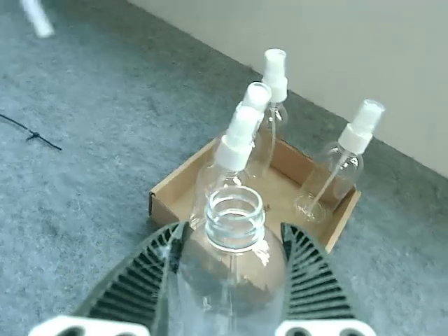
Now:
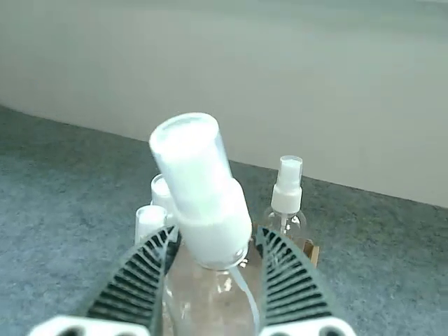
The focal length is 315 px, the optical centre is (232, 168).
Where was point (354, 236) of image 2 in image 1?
[390, 197]
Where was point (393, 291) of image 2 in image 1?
[410, 250]
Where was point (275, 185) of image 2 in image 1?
[349, 124]
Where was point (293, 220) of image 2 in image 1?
[352, 160]
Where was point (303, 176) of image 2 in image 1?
hidden
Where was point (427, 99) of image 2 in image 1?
out of view
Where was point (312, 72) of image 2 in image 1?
[413, 25]
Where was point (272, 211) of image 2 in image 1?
[336, 147]
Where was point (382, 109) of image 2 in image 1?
out of view
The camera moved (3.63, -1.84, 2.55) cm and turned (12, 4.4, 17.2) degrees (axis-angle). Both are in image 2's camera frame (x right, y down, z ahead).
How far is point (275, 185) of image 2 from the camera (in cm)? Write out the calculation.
Same point in image 1: (349, 124)
Lens distortion: small
Corrected for the turn = (349, 124) rotated by (-12, -4.4, -17.2) degrees = (313, 162)
Shift in x = 313 − 275 = 38 px
Pixels from centre = 313 − 232 = 81 px
Depth = (focal length × move right − pixels from centre × move ahead) / shift = (315 × 3.63 − 81 × 2.55) / 38 = (1143.45 − 206.55) / 38 = 936.9 / 38 = 24.7 cm
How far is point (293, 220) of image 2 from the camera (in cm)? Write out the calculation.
Same point in image 1: (352, 160)
Lens distortion: small
Corrected for the turn = (352, 160) rotated by (-12, -4.4, -17.2) degrees = (328, 194)
Shift in x = 328 − 293 = 35 px
Pixels from centre = 328 − 232 = 96 px
Depth = (focal length × move right − pixels from centre × move ahead) / shift = (315 × 3.63 − 96 × 2.55) / 35 = (1143.45 − 244.8) / 35 = 898.65 / 35 = 25.7 cm
